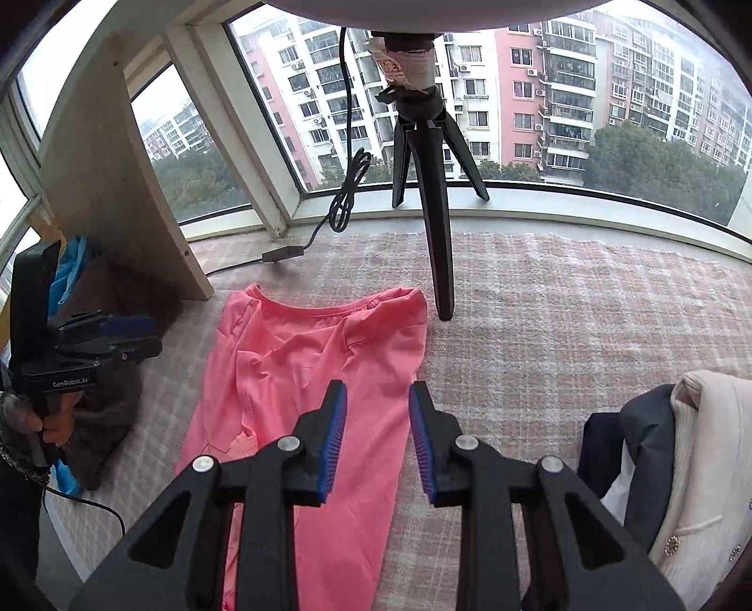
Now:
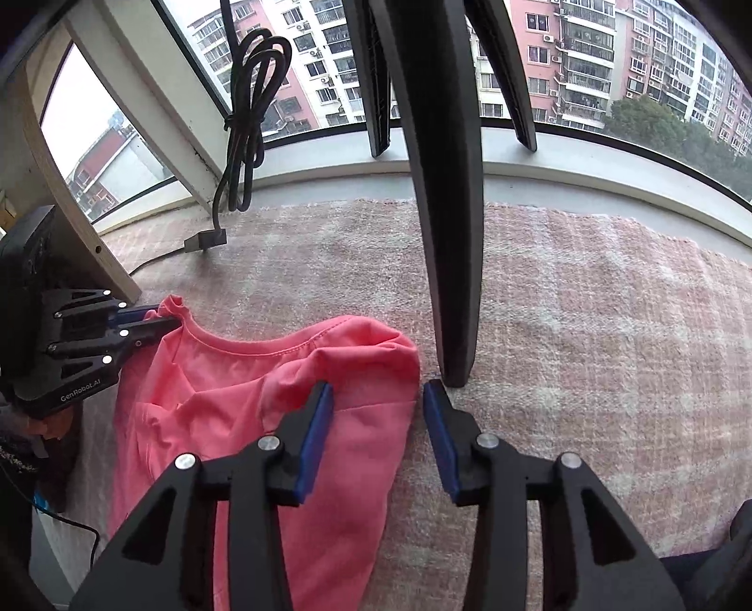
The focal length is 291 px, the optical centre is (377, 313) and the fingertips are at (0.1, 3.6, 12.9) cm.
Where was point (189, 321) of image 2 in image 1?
[274, 302]
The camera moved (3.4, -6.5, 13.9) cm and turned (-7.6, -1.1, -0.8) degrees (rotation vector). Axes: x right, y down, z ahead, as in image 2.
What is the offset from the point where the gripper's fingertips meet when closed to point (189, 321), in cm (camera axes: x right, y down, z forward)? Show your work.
In image 1: (274, 302)
Lens distortion: too large to triangulate
Depth ~ 18.4 cm
Right of the camera ~ -14.0 cm
Down from the camera ~ 0.6 cm
From the fingertips = (right, down, depth) - fingertips = (-14.0, 0.6, 18.4) - (0.1, 3.6, 12.9) = (-14.1, -3.0, 5.5) cm
Is that point where the fingertips would close? no
